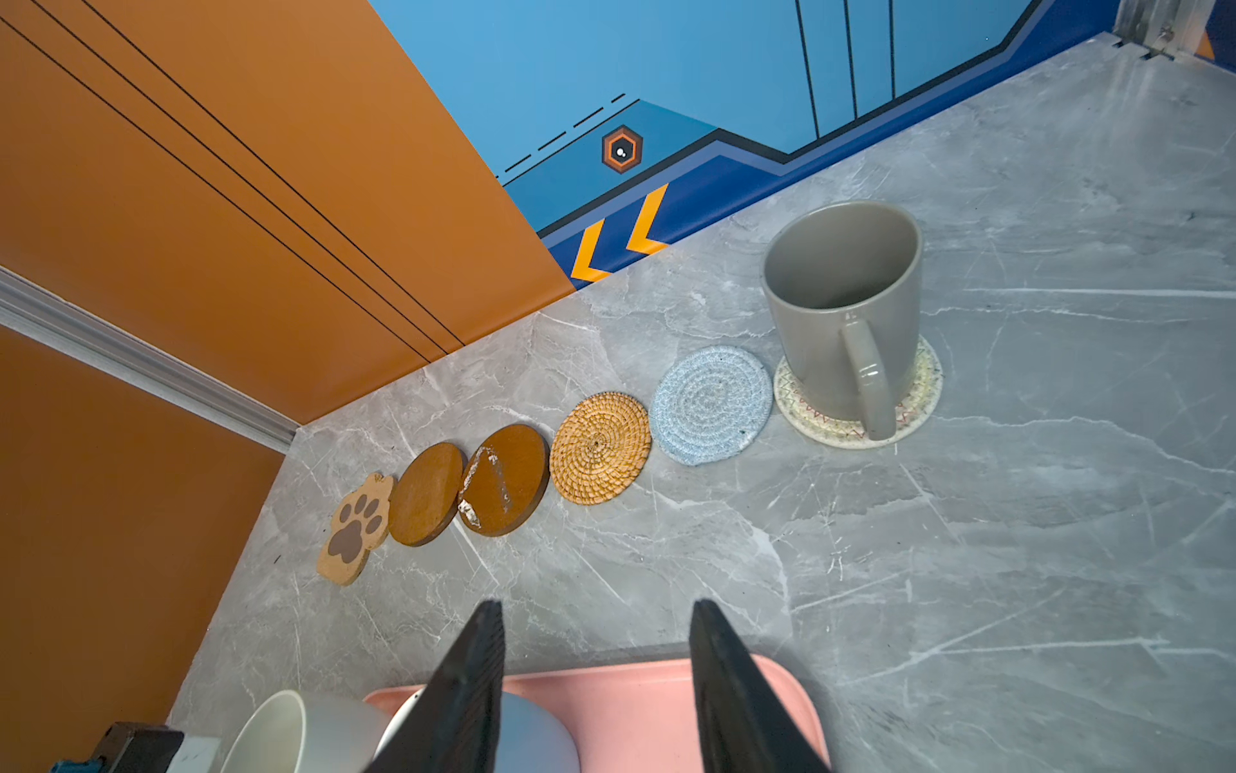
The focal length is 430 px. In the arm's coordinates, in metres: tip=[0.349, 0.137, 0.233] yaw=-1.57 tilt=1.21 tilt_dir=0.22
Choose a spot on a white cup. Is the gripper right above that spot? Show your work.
White cup: at (306, 734)
Where the gripper would land: (795, 701)
Offset right in the image ≈ -0.278 m
Offset up in the image ≈ -0.011 m
Image right, in the arm's axes = (cos(yaw), sin(yaw)) = (cos(-1.57), sin(-1.57)) = (0.001, -1.000)
Image up, in the arm's axes = (-sin(yaw), cos(yaw)) = (1.000, 0.001)
Move = offset right × image right + offset up × image up = -0.278 × (0.001, -1.000) + (-0.011) × (1.000, 0.001) = (-0.011, 0.278) m
Goal = tip + move = (0.349, 0.137) + (-0.011, 0.278) = (0.338, 0.415) m
Length of the move = √((-0.011)² + 0.278²) = 0.278 m
Lined up (within 0.02 m)? 0.278 ≥ 0.02, so no
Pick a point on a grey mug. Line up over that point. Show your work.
Grey mug: at (843, 275)
Where the gripper would land: (795, 701)
Offset right in the image ≈ 0.101 m
Offset up in the image ≈ 0.201 m
Image right, in the arm's axes = (cos(yaw), sin(yaw)) = (cos(-1.57), sin(-1.57)) = (0.001, -1.000)
Image up, in the arm's axes = (-sin(yaw), cos(yaw)) = (1.000, 0.001)
Move = offset right × image right + offset up × image up = 0.101 × (0.001, -1.000) + 0.201 × (1.000, 0.001) = (0.201, -0.101) m
Goal = tip + move = (0.349, 0.137) + (0.201, -0.101) = (0.550, 0.036) m
Length of the move = √(0.201² + (-0.101)²) = 0.225 m
Lined up before the move (within 0.02 m)? 0.225 ≥ 0.02, so no
